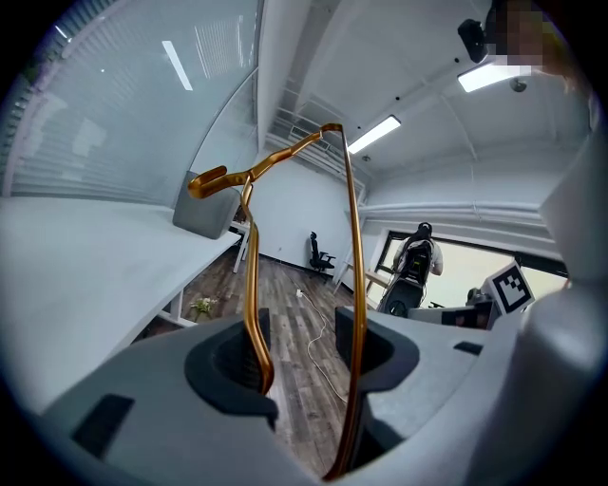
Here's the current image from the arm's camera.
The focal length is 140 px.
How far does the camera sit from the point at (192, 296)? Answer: 1160 mm.
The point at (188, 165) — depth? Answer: 879 mm.
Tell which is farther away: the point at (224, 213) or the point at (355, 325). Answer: The point at (224, 213).
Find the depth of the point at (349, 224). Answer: 4211 mm.
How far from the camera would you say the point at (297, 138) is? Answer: 2811 mm.
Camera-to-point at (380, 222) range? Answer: 3373 mm.
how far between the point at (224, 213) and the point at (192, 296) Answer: 1187 mm.
